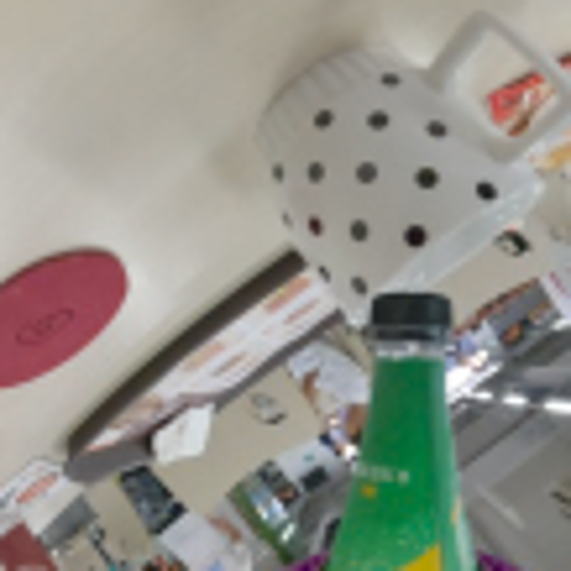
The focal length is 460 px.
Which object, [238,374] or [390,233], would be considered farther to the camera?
[238,374]

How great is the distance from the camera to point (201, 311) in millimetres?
310

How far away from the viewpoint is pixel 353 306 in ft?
0.50

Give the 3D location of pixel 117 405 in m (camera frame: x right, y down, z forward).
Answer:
(-0.128, 0.081, 0.317)

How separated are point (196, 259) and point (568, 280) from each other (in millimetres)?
7132

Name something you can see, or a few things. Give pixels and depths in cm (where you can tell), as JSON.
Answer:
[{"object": "dark cap", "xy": [411, 316]}, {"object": "white dotted ceiling fixture", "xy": [395, 159], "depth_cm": 13.0}, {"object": "red round sign", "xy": [44, 316], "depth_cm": 17.7}]

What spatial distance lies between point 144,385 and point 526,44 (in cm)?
30.3

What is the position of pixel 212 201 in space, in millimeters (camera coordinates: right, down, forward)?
(-33, -37, 198)

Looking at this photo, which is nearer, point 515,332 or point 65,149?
point 65,149

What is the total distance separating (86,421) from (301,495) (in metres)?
7.36

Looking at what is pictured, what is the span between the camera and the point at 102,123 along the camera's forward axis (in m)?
0.12

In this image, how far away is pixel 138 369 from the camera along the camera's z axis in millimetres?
318

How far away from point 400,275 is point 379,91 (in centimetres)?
6.0

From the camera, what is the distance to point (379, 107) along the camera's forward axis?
0.13 metres

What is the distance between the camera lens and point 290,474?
7.02 m

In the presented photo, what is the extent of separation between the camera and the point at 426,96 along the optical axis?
0.13 meters

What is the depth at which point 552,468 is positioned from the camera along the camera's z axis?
4873mm

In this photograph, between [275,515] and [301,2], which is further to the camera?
[275,515]
